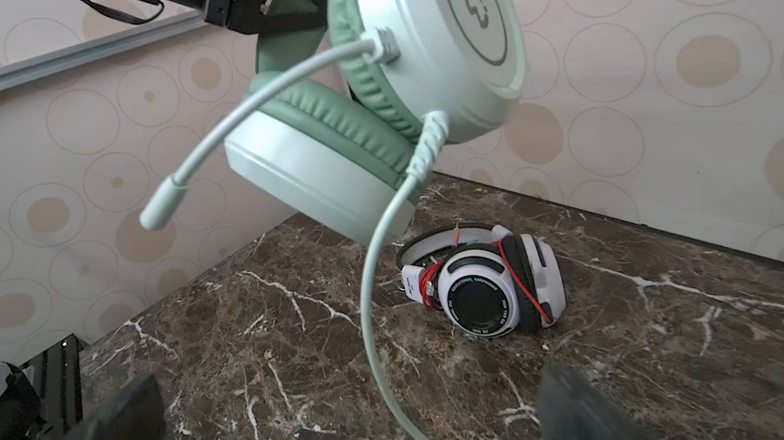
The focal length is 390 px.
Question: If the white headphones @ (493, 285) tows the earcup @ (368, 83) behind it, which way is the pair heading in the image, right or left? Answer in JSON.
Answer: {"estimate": "right"}

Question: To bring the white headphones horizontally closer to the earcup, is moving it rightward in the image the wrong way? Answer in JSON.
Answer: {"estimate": "yes"}

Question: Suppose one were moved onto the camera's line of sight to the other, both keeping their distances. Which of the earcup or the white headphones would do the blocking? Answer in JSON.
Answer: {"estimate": "the earcup"}

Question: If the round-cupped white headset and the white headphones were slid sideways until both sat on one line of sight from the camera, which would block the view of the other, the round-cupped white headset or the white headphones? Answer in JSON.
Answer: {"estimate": "the round-cupped white headset"}

